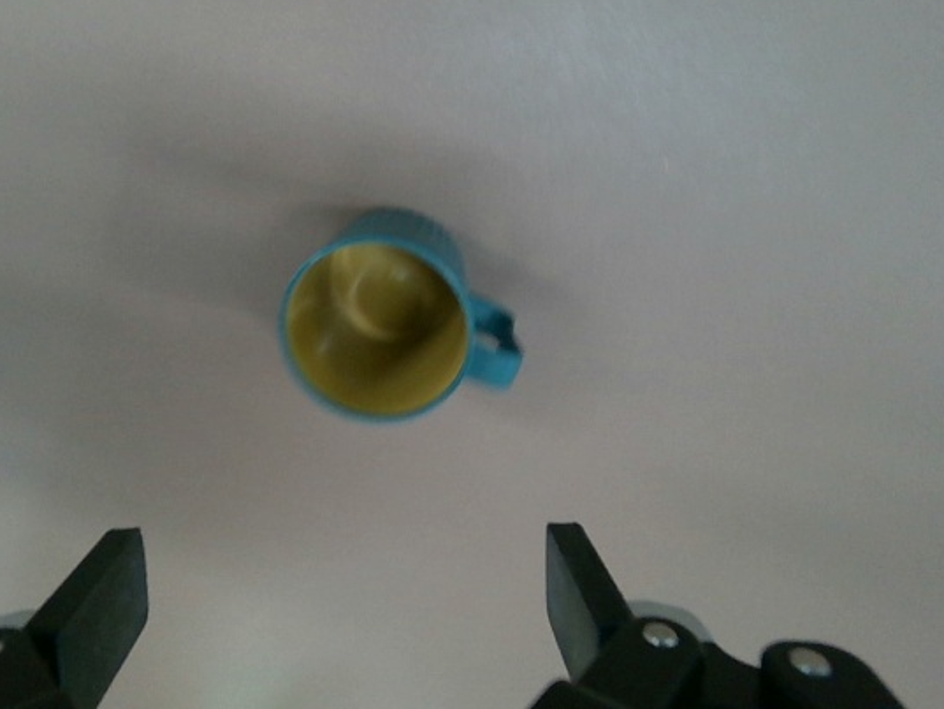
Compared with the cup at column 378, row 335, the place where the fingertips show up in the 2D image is lower.
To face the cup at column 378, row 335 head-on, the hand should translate 0.6 cm right and 1.2 cm up.
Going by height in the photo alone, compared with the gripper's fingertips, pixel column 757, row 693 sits lower.
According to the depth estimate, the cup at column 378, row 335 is 36.4 cm from the camera.
